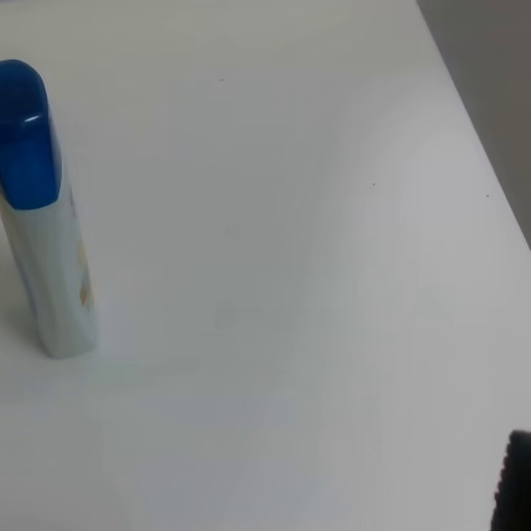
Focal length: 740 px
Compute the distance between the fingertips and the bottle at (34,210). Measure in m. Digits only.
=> 0.226
